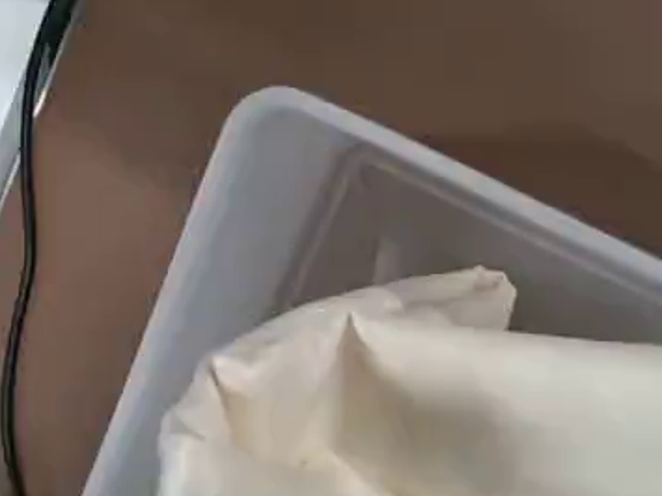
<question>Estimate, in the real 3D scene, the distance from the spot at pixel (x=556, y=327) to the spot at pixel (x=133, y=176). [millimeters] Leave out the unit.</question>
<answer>176</answer>
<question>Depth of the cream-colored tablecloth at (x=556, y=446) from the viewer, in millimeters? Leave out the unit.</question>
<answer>158</answer>
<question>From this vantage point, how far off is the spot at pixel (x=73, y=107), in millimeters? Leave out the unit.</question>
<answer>299</answer>
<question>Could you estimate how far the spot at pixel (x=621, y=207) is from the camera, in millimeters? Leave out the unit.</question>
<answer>257</answer>
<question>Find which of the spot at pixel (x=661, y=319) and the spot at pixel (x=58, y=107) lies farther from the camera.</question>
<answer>spot at pixel (x=58, y=107)</answer>
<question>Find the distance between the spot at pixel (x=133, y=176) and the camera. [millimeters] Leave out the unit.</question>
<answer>296</answer>
